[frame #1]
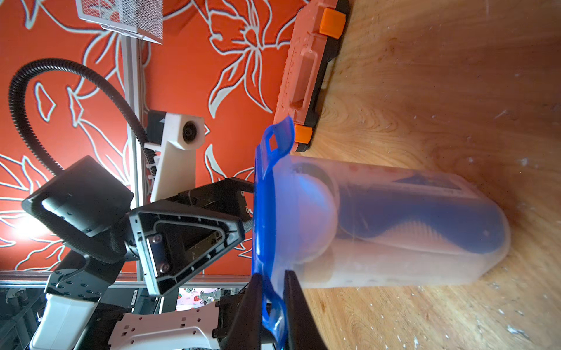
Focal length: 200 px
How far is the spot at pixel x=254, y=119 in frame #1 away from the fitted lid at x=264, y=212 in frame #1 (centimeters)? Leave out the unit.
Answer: 50.1
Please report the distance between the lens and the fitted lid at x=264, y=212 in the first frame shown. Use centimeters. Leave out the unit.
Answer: 10.2
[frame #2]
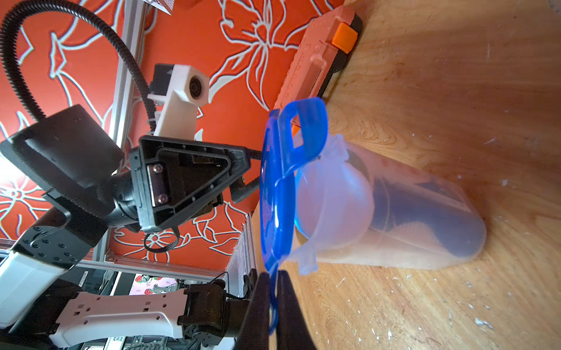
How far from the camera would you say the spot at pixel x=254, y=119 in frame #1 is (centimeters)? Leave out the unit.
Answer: 57.4
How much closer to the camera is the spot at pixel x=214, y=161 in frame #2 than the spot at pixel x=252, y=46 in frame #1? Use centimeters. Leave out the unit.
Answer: 35.8
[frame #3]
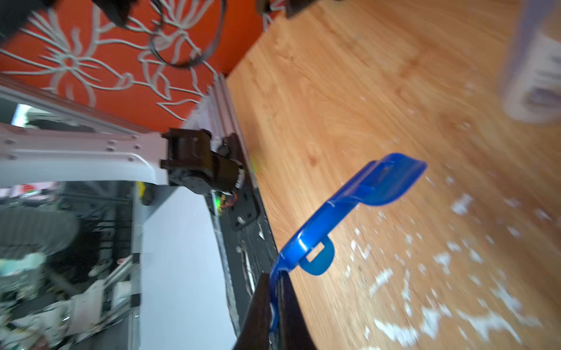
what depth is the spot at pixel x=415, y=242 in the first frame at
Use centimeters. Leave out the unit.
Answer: 11.7
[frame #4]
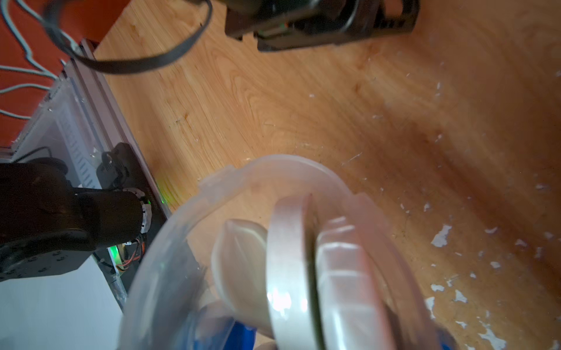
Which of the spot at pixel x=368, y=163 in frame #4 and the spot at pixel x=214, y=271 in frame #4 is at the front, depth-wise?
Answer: spot at pixel x=214, y=271 in frame #4
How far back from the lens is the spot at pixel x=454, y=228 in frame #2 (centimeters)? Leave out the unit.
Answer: 12.8
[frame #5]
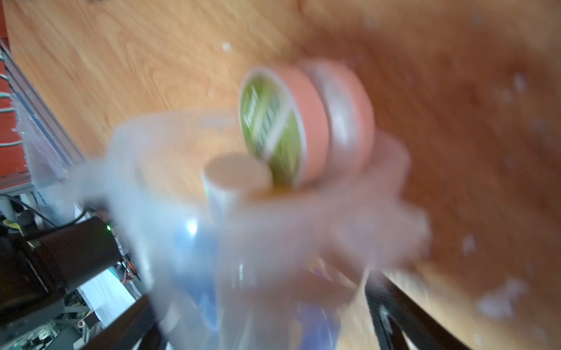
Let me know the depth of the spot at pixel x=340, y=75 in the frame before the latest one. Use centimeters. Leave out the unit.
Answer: 19.8
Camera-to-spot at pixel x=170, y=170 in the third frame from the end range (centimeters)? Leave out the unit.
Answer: 27.6
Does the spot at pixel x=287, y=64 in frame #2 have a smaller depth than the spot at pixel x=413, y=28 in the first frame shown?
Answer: no
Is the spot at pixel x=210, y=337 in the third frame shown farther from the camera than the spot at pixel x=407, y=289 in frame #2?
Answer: yes
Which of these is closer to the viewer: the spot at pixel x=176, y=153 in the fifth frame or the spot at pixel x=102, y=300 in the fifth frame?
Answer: spot at pixel x=176, y=153 in the fifth frame
